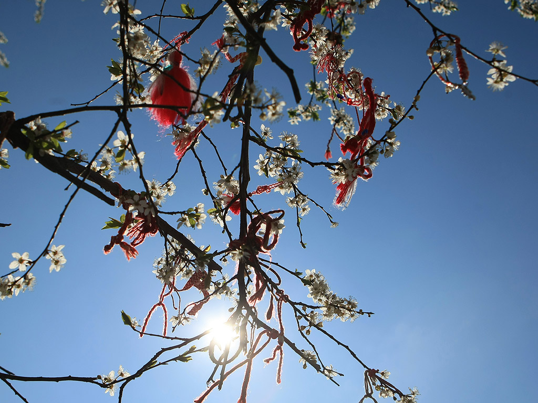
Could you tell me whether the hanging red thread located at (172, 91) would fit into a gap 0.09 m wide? yes
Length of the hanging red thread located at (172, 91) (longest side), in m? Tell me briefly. Around 0.095 m long.
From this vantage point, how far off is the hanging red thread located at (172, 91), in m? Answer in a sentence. I'd say 0.418 m.
